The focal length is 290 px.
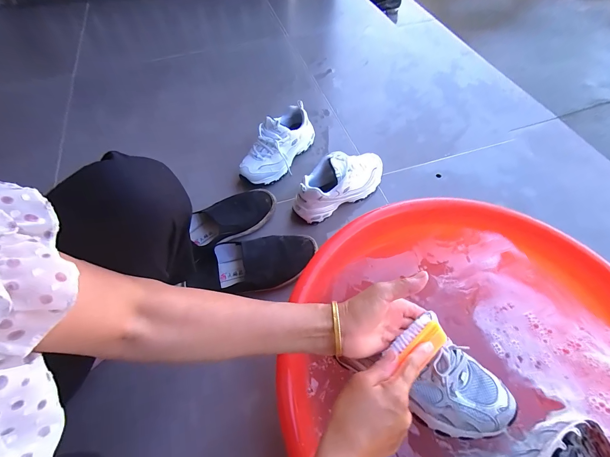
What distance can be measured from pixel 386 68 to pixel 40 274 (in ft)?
3.68

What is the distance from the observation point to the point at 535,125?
1.03 metres

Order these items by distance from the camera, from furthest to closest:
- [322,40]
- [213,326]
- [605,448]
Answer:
[322,40] → [605,448] → [213,326]

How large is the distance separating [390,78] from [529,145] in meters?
0.48

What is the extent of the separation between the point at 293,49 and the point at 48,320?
1144mm

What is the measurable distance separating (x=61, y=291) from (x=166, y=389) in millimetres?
405

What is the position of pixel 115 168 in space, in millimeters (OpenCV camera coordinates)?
(-176, -56, 272)

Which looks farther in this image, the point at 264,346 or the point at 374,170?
the point at 374,170

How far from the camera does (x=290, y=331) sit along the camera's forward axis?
0.31 m

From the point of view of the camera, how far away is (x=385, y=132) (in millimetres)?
882

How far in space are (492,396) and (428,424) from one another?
0.296ft

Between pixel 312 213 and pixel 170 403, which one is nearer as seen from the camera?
pixel 170 403

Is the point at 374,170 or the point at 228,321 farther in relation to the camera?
the point at 374,170

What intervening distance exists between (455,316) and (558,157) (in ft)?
2.50

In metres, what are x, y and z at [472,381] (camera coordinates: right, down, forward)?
(0.221, 0.203, 0.387)

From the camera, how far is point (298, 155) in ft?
2.61

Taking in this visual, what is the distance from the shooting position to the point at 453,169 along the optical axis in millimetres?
767

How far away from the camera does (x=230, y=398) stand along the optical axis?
52.1 cm

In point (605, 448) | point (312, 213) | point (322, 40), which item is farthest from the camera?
point (322, 40)

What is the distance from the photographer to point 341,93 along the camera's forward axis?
98.3 centimetres

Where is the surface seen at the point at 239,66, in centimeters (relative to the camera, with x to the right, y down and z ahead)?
(-24.8, -61.1, 110.0)

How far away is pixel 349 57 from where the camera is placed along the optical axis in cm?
107.3

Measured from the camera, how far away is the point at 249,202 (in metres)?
0.68
